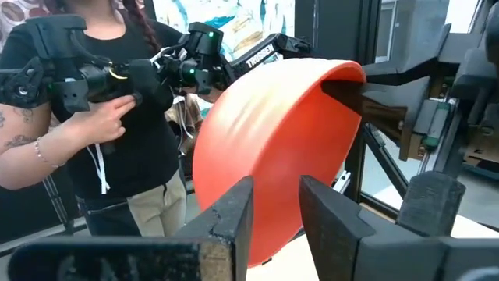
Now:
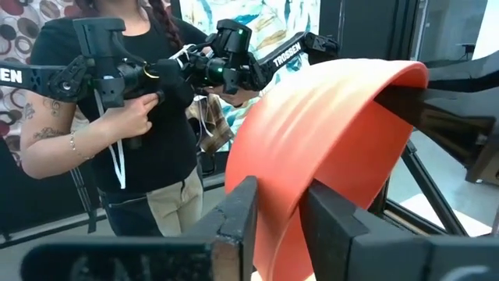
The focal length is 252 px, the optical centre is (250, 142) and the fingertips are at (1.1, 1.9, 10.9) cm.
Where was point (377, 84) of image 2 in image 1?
[313, 81]
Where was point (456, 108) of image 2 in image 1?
[385, 99]
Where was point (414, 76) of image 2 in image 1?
[350, 73]
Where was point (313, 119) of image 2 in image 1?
[259, 113]
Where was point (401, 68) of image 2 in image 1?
[334, 66]
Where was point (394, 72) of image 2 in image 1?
[327, 70]
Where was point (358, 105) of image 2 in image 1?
[295, 99]
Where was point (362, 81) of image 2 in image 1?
[300, 78]
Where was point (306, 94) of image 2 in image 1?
[254, 91]
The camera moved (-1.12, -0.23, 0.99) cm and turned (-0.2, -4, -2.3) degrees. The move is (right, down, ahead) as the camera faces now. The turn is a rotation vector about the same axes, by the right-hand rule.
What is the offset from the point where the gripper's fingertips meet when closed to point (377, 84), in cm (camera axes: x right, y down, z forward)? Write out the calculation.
Match in image 1: (313, 81)
Lens distortion: small
Without the rotation = (313, 81) rotated by (0.2, 4, 2.3) degrees = (335, 82)
Disparity in x = 335 - 377 = -42 px
Pixels from centre = 335 - 250 = 85 px
Depth = (focal length · move right - pixels from centre · move ahead) / disparity = (252 · (-1.12) - 85 · 0.99) / (-42) = (-282.24 - 84.15) / (-42) = -366.39 / (-42) = 8.7 cm
Right of the camera = (x - centre x) · depth / focal length = (377 - 250) · 8.7 / 252 = 4.4 cm
Down from the camera = (y - centre y) · depth / focal length = (84 - 142) · 8.7 / 252 = -2.0 cm
Offset = (right, down, depth) - fingertips = (4.4, -2.0, 8.7) - (1.1, 1.9, 10.9) = (3.3, -3.9, -2.2) cm
Is that point where the fingertips would close? no
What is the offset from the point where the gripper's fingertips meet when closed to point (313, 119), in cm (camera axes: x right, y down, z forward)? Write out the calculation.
Match in image 1: (259, 113)
Lens distortion: small
Without the rotation = (259, 113) rotated by (0.2, 4, 2.3) degrees = (278, 113)
Disparity in x = 278 - 313 = -35 px
Pixels from centre = 278 - 250 = 28 px
Depth = (focal length · move right - pixels from centre · move ahead) / disparity = (252 · (-1.12) - 28 · 0.99) / (-35) = (-282.24 - 27.72) / (-35) = -309.96 / (-35) = 8.9 cm
Right of the camera = (x - centre x) · depth / focal length = (313 - 250) · 8.9 / 252 = 2.2 cm
Down from the camera = (y - centre y) · depth / focal length = (119 - 142) · 8.9 / 252 = -0.8 cm
Offset = (right, down, depth) - fingertips = (2.2, -0.8, 8.9) - (1.1, 1.9, 10.9) = (1.1, -2.7, -2.0) cm
Is that point where the fingertips would close? no
